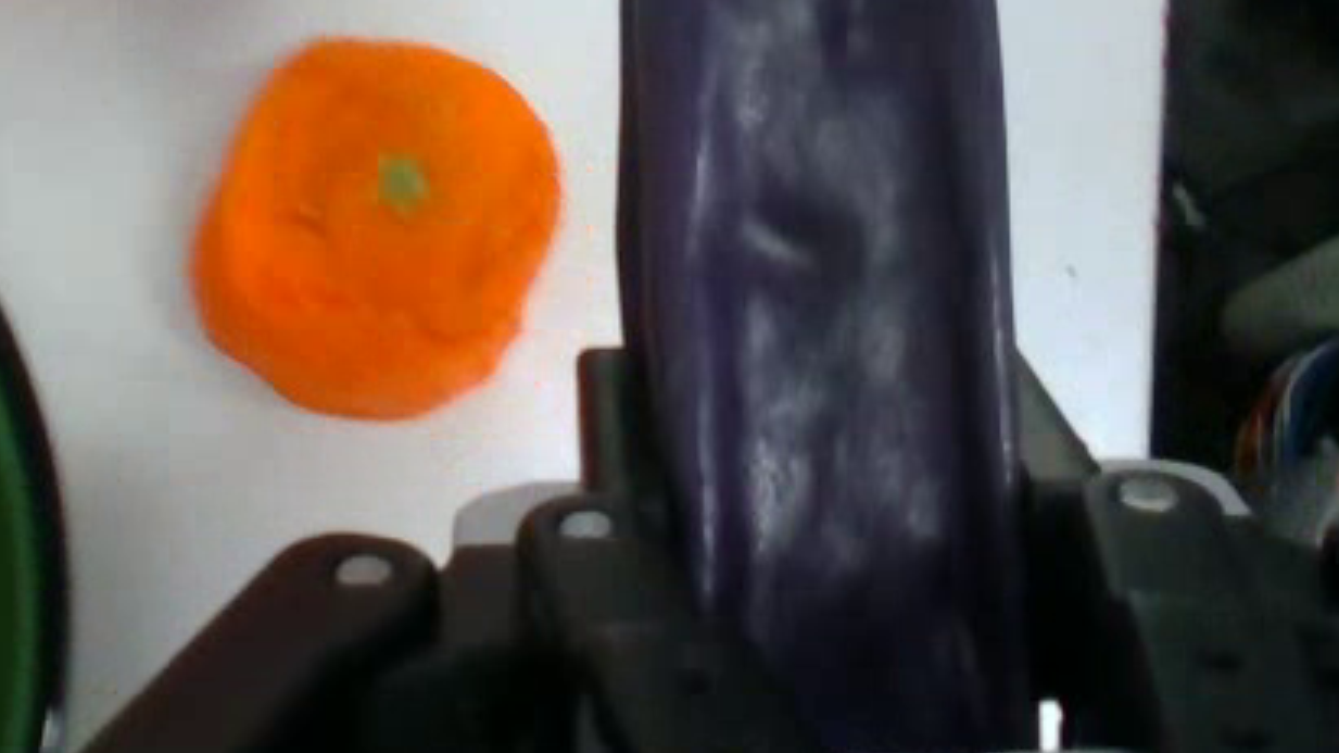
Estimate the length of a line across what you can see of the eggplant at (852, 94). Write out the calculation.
Real size: about 3.2 cm
Edge pixels: (623, 104), (1000, 88)
Size in pixels = sqrt((1000 - 623)^2 + (104 - 88)^2) = 377 px
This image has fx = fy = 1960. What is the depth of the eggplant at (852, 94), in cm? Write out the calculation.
Depth = focal length * real size / size in pixels = 1960 * 3.2 / 377 = 16.6 cm
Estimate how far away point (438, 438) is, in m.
0.34
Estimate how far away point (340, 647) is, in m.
0.14
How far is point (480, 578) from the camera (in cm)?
15.6
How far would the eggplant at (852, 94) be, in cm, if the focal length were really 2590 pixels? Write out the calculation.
Depth = focal length * real size / size in pixels = 2590 * 3.2 / 377 = 22.0 cm
